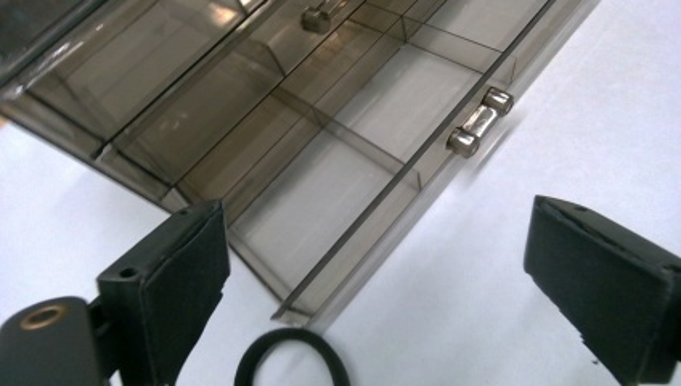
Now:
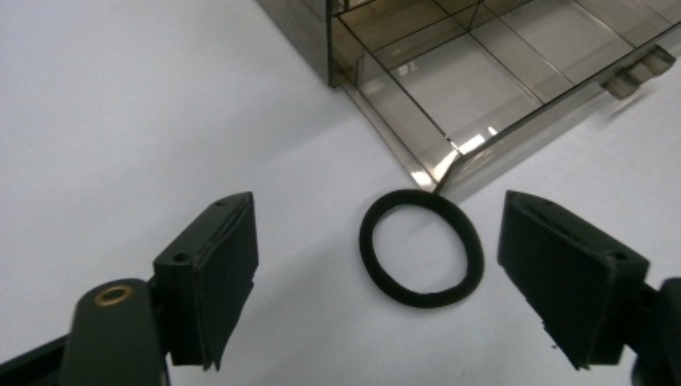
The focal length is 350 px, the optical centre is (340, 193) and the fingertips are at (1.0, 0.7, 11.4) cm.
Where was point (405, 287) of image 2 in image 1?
out of view
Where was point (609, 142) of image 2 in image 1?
[478, 201]
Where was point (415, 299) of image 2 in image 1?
out of view
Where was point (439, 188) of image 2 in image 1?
[309, 321]
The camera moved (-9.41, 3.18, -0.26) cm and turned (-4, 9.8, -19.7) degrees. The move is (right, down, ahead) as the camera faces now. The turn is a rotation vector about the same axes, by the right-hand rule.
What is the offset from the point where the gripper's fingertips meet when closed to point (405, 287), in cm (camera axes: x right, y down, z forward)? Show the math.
Match in image 1: out of view, so can't triangulate
Estimated depth ≈ 13.0 cm
Right of the camera = (x - centre x) * depth / focal length = (405 - 340) * 13.0 / 350 = 2.4 cm
Down from the camera = (y - centre y) * depth / focal length = (287 - 193) * 13.0 / 350 = 3.5 cm
From the fingertips = (right, down, depth) - fingertips = (2.4, 3.5, 13.0) - (1.0, 0.7, 11.4) = (1.4, 2.8, 1.6) cm
Between the fingers? no
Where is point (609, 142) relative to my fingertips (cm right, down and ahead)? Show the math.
Match in image 1: (478, 201)
Lens distortion: small
Corrected for the turn = (478, 201) rotated by (4, -9.8, 19.7) degrees = (407, 211)
Parallax in x = 407 - 609 = -202 px
Pixels from centre = 407 - 340 = 67 px
Depth = (focal length * move right - pixels from centre * move ahead) / parallax = (350 * (-9.41) - 67 * (-0.26)) / (-202) = (-3293.5 - (-17.42)) / (-202) = -3276.08 / (-202) = 16.2 cm
Right of the camera ≈ 12.6 cm
Down from the camera ≈ -2.4 cm
From the fingertips = (right, down, depth) - fingertips = (12.6, -2.4, 16.2) - (1.0, 0.7, 11.4) = (11.6, -3.1, 4.8) cm
Between the fingers? no
